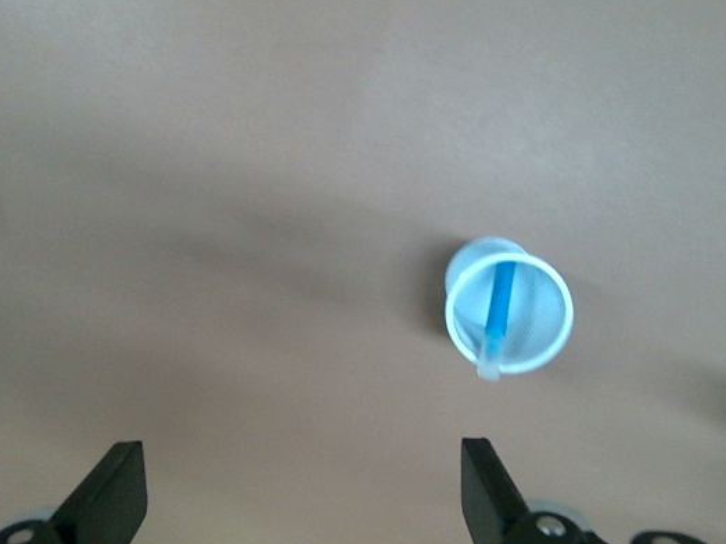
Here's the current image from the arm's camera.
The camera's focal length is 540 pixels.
**Question:** How far away does pixel (x=491, y=384) sit from the point where this was shot? (Unit: inches) Roughly is fine. Format: JSON
**Answer:** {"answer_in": 20}

**Question:** How far away does pixel (x=624, y=501) sit from the point where this was shot? (Unit: inches) Roughly is fine. Format: JSON
**Answer:** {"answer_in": 20}

**Question:** Find the depth of pixel (x=3, y=287). (Unit: inches) Roughly is fine. Format: JSON
**Answer:** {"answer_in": 21}

**Question:** How far from the camera would you say pixel (x=543, y=346) is? (Unit: inches) Roughly is fine. Format: JSON
**Answer:** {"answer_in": 16}

**Question:** Find the real distance, not the image one, between pixel (x=543, y=346) and pixel (x=117, y=114). (Unit: inches) Roughly is fine. Format: JSON
**Answer:** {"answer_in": 17}

**Question:** What depth does the camera see pixel (x=191, y=402) at? (Unit: inches) Roughly is fine. Format: JSON
**Answer:** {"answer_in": 21}

**Question:** Pixel (x=500, y=410) is how far from the camera? (Unit: inches) Roughly is fine. Format: JSON
**Answer:** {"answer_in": 20}

**Question:** What's the depth to pixel (x=117, y=114)? (Unit: inches) Roughly is fine. Format: JSON
**Answer:** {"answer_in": 19}

